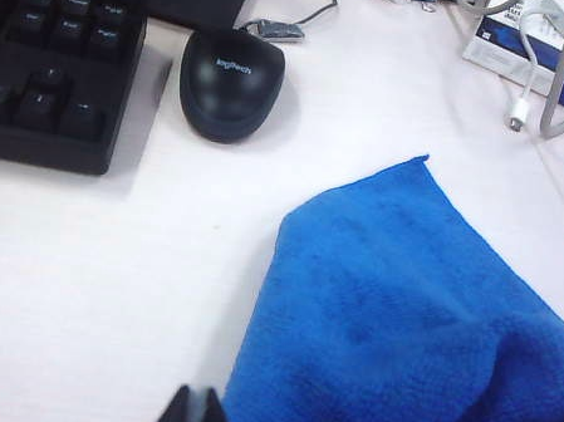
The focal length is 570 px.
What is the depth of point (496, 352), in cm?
17.5
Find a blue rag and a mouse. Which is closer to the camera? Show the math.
Blue rag: pixel (398, 347), depth ≈ 18.5 cm
Mouse: pixel (231, 70), depth ≈ 32.0 cm
Compare the depths: 18.5 < 32.0
Closer to the camera: blue rag
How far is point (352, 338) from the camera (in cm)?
20.3
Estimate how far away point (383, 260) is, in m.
0.248
